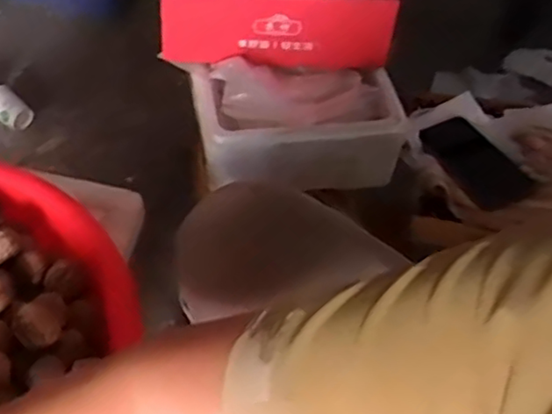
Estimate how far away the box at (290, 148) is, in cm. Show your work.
Endpoints: (196, 119), (407, 119)
Physical size ≈ 26.9 cm
Size in the image = 407 - 196 = 211 px
Focal length ≈ 630 px
Depth = focal length · physical size / size in the image = 630 · 26.9 / 211 = 80.3 cm
